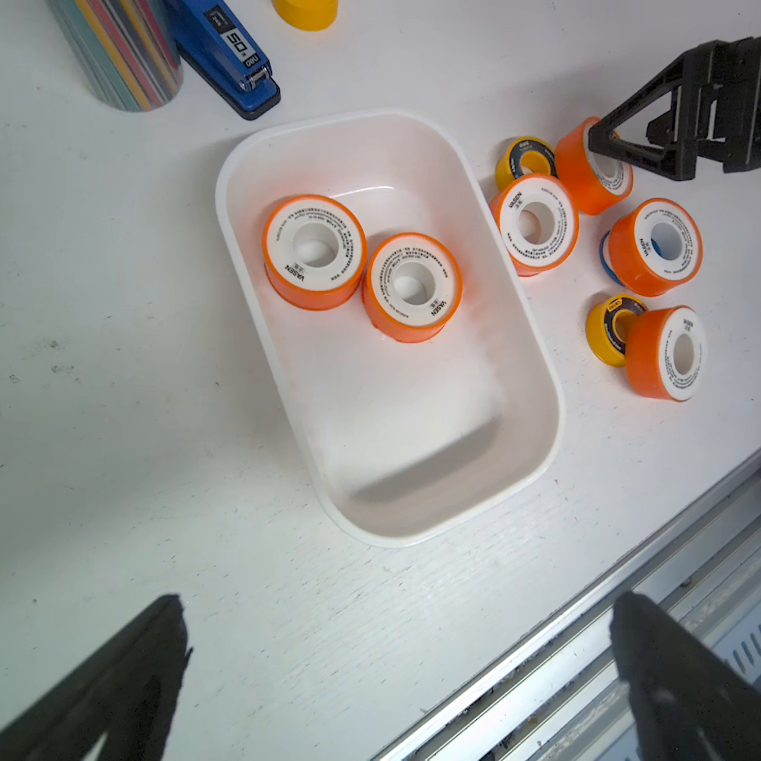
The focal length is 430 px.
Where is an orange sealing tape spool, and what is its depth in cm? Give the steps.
Position in the image: (315, 244)
Opposite edges: (307, 308), (320, 195)
Apparent span = sqrt((320 - 307)**2 + (308 - 195)**2) = 114 px
Real span ~ 7.4 cm
Distance = focal length * real span / apparent span = 430 * 7.4 / 114 = 27.9 cm
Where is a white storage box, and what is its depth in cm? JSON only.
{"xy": [425, 426], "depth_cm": 31.1}
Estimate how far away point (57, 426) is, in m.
0.26
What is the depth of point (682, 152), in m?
0.27
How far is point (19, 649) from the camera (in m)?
0.23
